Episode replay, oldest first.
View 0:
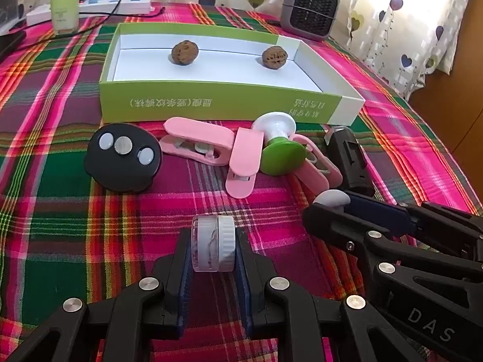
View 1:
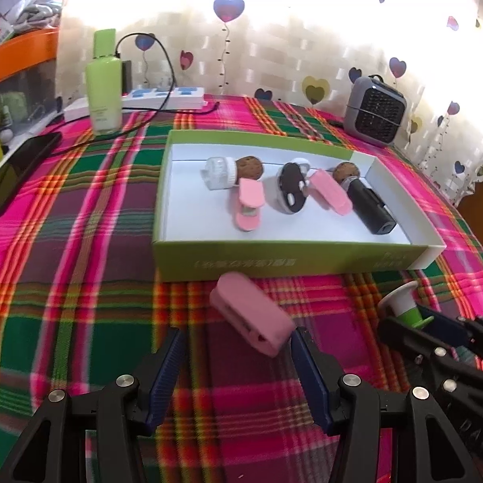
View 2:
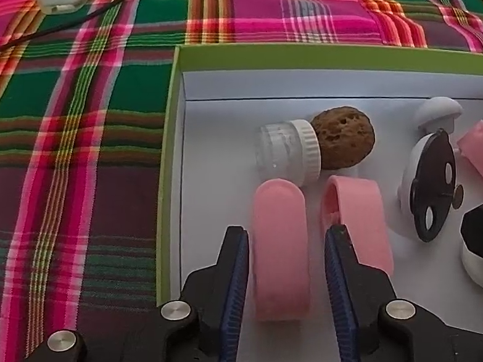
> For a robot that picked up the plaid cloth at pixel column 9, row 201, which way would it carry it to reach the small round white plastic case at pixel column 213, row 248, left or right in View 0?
right
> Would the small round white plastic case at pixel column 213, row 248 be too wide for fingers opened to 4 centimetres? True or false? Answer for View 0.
false
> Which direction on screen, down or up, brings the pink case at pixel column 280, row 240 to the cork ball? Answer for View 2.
up
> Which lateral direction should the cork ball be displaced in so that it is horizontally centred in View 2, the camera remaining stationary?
left
